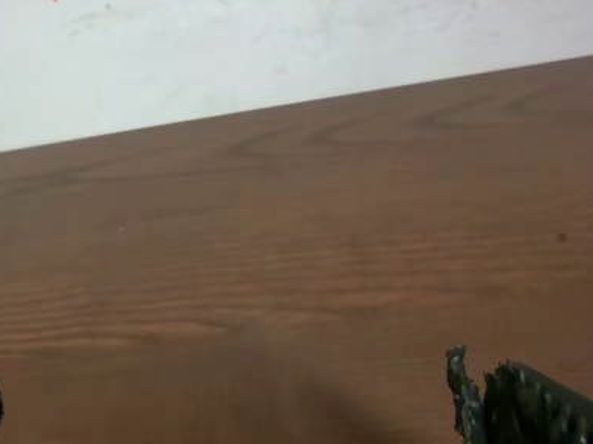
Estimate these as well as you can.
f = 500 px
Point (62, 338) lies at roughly 0.333 metres from the camera.
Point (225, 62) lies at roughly 0.569 metres from the camera.
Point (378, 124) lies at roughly 0.536 metres from the camera.
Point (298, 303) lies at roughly 0.338 metres from the camera.
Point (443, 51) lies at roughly 0.598 metres from the camera.
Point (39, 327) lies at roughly 0.344 metres from the camera.
